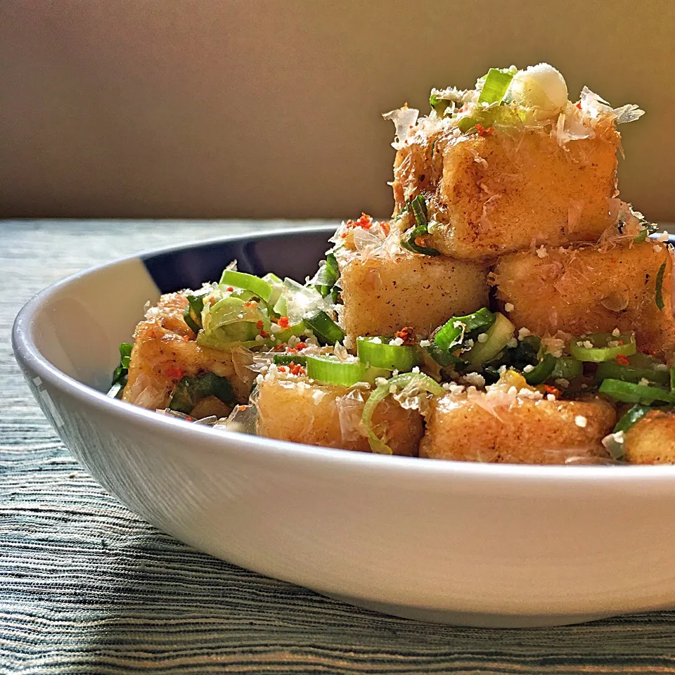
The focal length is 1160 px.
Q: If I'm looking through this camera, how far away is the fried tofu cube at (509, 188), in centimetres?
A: 21.8
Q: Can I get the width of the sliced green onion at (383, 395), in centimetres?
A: 1.2
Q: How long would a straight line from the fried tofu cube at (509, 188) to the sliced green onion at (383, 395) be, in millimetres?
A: 47
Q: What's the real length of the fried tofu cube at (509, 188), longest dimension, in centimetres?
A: 4.1
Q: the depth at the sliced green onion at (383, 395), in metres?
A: 0.205
